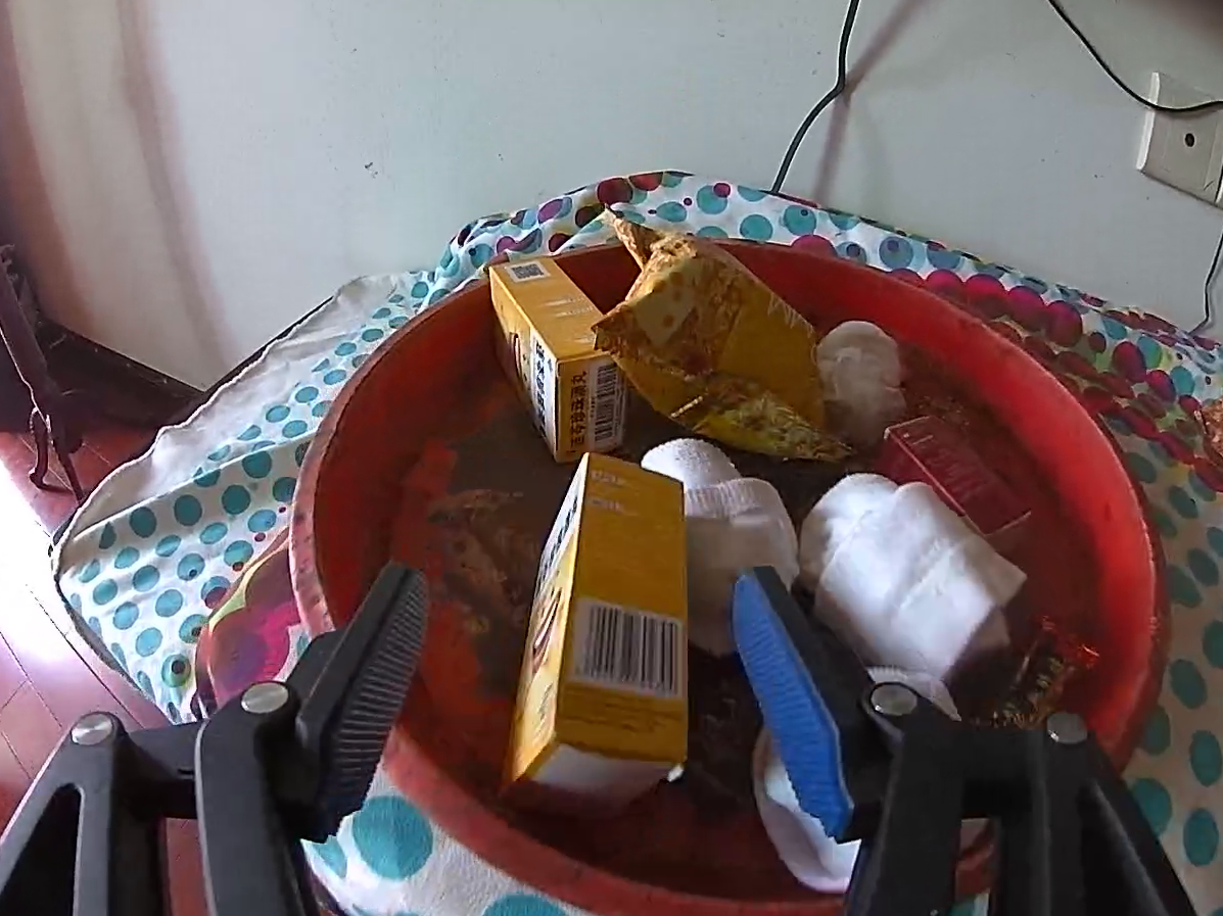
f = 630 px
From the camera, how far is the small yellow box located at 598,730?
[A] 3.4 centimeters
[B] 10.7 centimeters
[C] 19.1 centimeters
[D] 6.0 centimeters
B
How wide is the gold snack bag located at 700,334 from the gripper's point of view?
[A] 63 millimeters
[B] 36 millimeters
A
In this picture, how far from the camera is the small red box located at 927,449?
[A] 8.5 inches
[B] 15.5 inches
A
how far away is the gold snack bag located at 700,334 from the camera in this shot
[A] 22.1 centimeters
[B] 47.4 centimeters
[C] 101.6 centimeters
A
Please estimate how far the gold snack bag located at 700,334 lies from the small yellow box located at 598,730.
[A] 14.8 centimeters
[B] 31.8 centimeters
A
